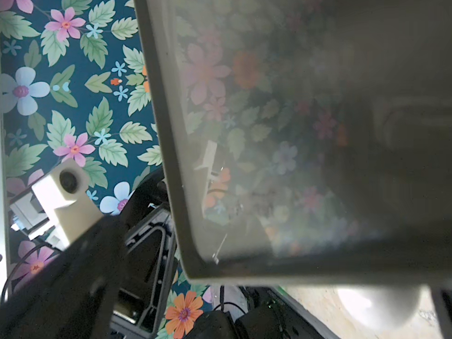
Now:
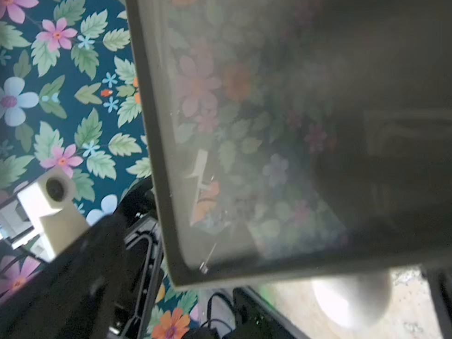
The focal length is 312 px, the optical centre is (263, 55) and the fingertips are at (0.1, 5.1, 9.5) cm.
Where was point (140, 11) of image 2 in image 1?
out of view
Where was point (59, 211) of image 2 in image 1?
[73, 203]
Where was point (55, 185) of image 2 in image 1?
[68, 178]
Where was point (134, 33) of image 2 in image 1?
[142, 21]
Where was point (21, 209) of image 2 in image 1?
[35, 201]
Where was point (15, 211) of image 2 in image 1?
[30, 203]
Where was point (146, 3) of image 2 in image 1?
out of view
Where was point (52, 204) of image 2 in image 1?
[65, 195]
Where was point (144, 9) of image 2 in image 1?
out of view
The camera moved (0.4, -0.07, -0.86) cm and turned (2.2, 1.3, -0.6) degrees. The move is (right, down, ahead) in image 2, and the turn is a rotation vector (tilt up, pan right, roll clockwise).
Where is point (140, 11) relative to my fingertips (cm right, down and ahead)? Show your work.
Match in image 1: out of view, so can't triangulate
Depth ≈ 20.3 cm
Right of the camera ≈ -8.1 cm
Down from the camera ≈ -2.7 cm
Offset = (right, down, depth) − fingertips = (-8.1, -2.7, 20.3) − (0.1, 5.1, 9.5) = (-8.2, -7.8, 10.8) cm
Would the fingertips close on that exact spot? no
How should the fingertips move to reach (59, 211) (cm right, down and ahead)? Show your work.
Match in image 1: (73, 203)
Lens distortion: small
With the camera's turn undone = (73, 203) rotated by (-2.2, -1.3, 0.6) degrees = (58, 218)
Disparity in y = 218 − 211 = 7 px, too small to triangulate
Depth ≈ 26.6 cm
Right of the camera ≈ -17.6 cm
Down from the camera ≈ 12.6 cm
Offset = (right, down, depth) − fingertips = (-17.6, 12.6, 26.6) − (0.1, 5.1, 9.5) = (-17.7, 7.5, 17.1) cm
Would the fingertips close on that exact spot? no
